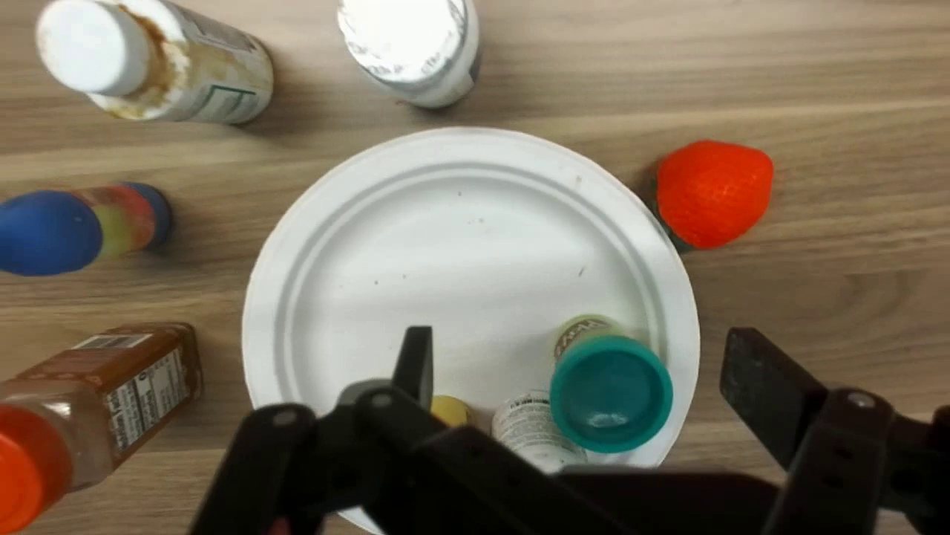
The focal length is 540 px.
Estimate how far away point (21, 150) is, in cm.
26.3
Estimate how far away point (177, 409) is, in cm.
26.8
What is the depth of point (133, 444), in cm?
23.4
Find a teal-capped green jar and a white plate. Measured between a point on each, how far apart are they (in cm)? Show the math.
Teal-capped green jar: pixel (611, 385), depth ≈ 23.1 cm
White plate: pixel (466, 232), depth ≈ 26.5 cm
Gap across the image ≈ 9.2 cm
Depth gap = 26.5 - 23.1 = 3.4 cm
Total distance = sqrt(gap across the image^2 + depth gap^2) = sqrt(9.2^2 + 3.4^2) = 9.8 cm
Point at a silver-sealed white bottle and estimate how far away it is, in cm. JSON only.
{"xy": [410, 38], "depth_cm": 16.8}
